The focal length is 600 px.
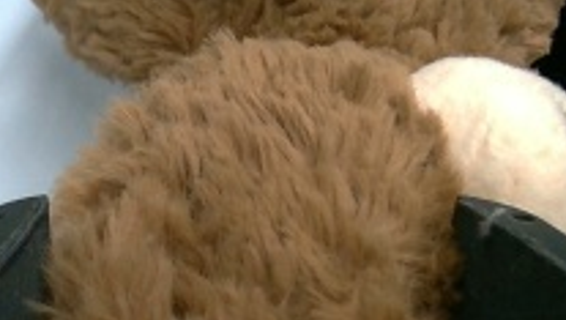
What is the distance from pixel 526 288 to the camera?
0.273 ft

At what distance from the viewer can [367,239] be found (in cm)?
9.3

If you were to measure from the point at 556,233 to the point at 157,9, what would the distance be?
0.391ft

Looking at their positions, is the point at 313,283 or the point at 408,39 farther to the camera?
the point at 408,39

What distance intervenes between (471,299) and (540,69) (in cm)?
41.8

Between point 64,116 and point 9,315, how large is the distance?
7.25 inches

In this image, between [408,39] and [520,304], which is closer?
[520,304]

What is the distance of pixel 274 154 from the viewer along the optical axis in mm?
96

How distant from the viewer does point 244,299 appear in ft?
0.285

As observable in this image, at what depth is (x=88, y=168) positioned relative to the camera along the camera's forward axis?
0.097 meters

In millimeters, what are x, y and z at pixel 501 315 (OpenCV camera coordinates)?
(30, 22, 87)

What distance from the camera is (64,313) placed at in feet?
0.275

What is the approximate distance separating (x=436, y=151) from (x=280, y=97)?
27mm

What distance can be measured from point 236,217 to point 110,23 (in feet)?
0.325

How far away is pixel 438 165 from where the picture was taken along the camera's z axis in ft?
0.338

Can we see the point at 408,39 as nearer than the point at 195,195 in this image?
No

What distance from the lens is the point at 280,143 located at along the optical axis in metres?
0.097

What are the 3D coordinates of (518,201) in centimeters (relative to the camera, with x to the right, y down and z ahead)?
(3.8, 0.7, 10.3)

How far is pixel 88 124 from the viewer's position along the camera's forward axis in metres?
0.243

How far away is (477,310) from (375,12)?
0.096m

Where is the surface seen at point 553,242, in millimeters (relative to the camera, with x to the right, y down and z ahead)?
(36, 11, 85)
